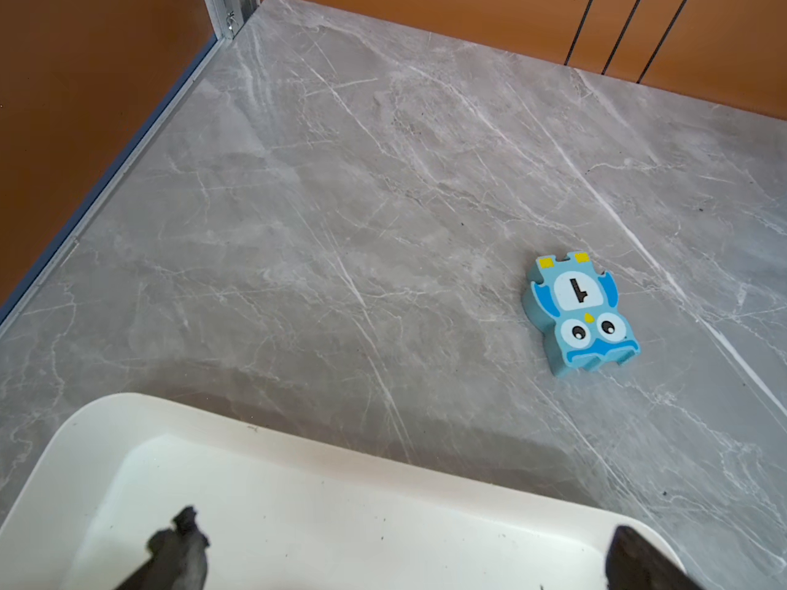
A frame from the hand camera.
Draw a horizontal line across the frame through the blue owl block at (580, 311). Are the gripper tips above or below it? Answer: below
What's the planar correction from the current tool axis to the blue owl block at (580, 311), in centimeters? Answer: 10.1 cm to the right, then 2.0 cm down
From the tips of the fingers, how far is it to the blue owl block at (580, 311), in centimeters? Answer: 18.8 cm
